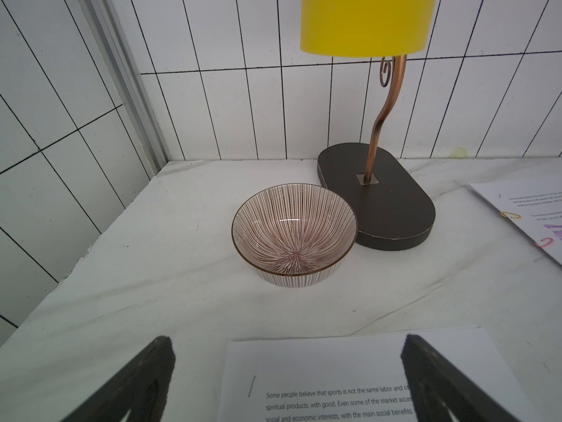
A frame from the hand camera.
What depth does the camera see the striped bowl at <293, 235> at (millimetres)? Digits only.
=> 247
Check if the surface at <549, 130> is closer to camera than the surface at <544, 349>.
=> No
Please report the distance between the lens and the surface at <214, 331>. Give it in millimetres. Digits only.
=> 197
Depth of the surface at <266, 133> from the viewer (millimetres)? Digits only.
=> 428
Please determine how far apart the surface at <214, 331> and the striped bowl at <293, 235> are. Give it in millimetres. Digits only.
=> 110
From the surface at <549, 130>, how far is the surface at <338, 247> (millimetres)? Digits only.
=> 437
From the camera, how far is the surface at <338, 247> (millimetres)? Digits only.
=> 209
